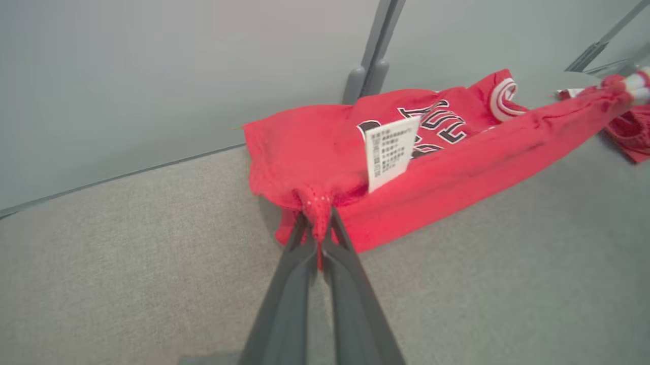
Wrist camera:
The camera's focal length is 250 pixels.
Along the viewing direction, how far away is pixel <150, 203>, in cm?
23.7
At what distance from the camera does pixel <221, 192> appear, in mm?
252
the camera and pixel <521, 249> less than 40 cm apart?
yes
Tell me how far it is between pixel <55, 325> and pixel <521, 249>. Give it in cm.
42.3
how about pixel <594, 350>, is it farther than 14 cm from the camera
yes
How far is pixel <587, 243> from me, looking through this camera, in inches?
10.8
